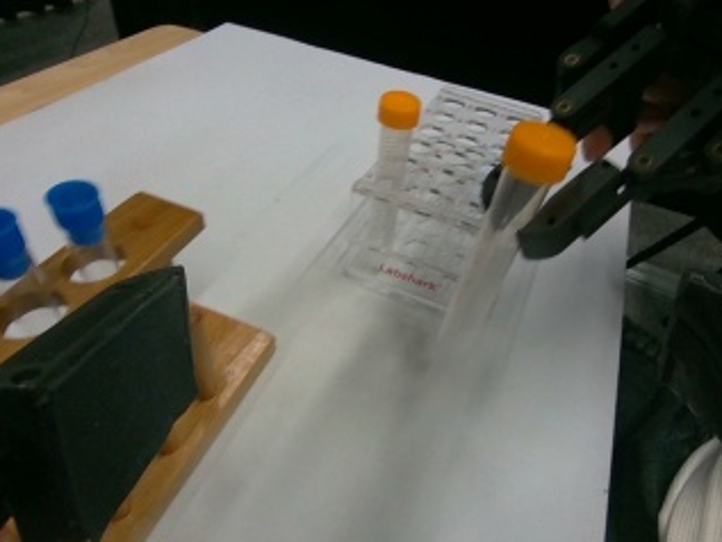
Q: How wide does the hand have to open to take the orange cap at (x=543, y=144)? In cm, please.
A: Around 2 cm, I'd say.
